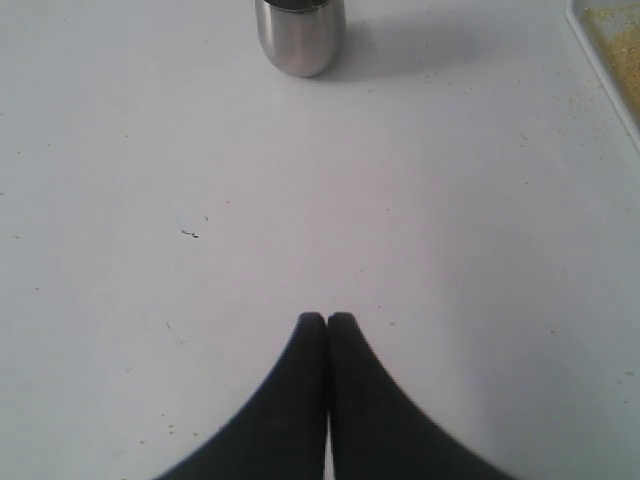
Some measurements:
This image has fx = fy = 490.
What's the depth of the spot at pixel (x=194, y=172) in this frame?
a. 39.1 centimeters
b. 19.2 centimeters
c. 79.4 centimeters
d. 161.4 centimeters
a. 39.1 centimeters
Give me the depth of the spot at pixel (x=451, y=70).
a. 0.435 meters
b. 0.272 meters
a. 0.435 meters
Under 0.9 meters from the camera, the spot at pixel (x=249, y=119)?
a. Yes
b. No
a. Yes
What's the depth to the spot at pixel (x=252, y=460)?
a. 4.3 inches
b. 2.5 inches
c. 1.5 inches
b. 2.5 inches
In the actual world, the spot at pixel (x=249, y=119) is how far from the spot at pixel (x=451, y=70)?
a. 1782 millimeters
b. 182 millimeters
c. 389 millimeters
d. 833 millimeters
b. 182 millimeters
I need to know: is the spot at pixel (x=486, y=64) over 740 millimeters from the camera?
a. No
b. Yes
a. No
